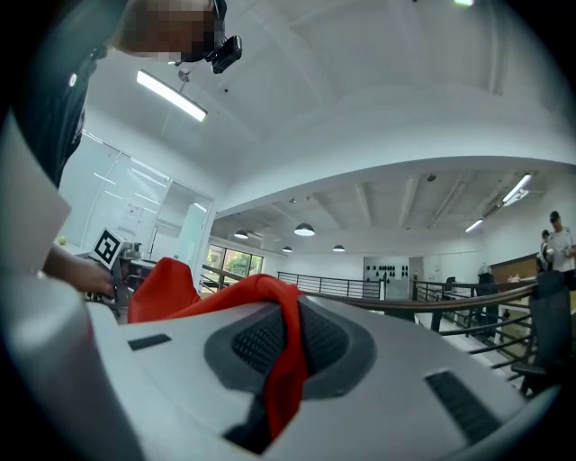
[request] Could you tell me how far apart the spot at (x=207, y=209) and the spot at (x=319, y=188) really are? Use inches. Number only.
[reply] 99.5
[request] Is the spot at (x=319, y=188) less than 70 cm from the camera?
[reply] no
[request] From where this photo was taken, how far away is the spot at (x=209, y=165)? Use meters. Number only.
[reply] 2.798
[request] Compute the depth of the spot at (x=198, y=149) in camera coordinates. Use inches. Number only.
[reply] 101.6
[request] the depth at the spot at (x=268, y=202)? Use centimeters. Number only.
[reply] 225.8
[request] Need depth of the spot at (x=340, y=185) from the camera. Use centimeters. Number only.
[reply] 159.8
